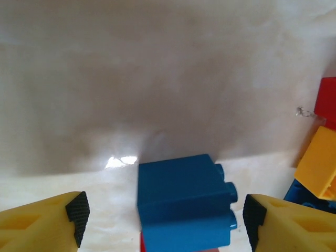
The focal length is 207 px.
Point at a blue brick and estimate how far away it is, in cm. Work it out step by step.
Pixel: (183, 201)
Endpoints: (138, 212), (237, 197)
Size in pixels = sqrt((237 - 138)^2 + (212 - 197)^2) = 100 px
Actual size: about 4.2 cm
Depth = focal length * actual size / size in pixels = 207 * 4.2 / 100 = 8.7 cm
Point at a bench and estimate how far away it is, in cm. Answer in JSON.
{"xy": [158, 78], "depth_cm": 9.4}
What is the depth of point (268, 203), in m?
0.079
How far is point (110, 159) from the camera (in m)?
0.107
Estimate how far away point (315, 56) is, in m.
0.097
